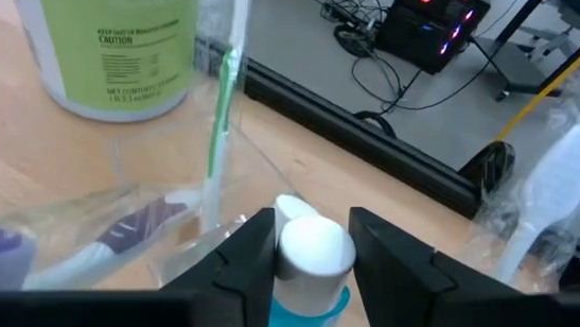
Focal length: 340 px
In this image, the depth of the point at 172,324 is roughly 3.5 centimeters.
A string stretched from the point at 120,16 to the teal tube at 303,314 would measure 17.7 centimeters.
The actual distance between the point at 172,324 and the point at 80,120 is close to 24.4 centimeters.
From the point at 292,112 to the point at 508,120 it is 223.1 centimeters.
